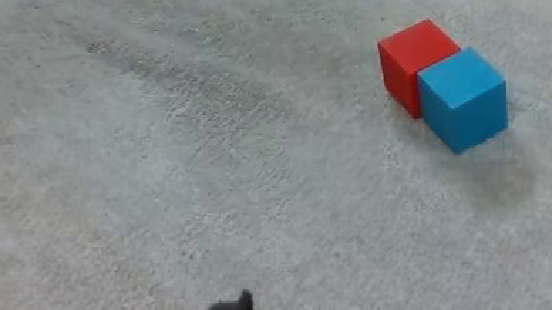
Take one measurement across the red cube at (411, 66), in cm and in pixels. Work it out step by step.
Actual span ~ 5.4 cm
Opposite edges: (388, 90), (446, 33)
Span in pixels = sqrt((446 - 388)**2 + (90 - 33)**2) = 81 px
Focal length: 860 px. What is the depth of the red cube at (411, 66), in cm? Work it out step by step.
Distance from the camera = focal length * actual span / span in pixels = 860 * 5.4 / 81 = 57.3 cm
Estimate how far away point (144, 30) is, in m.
0.644
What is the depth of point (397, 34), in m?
0.547
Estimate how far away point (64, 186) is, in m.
0.546
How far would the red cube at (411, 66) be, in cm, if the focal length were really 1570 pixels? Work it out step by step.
Distance from the camera = focal length * actual span / span in pixels = 1570 * 5.4 / 81 = 104.7 cm
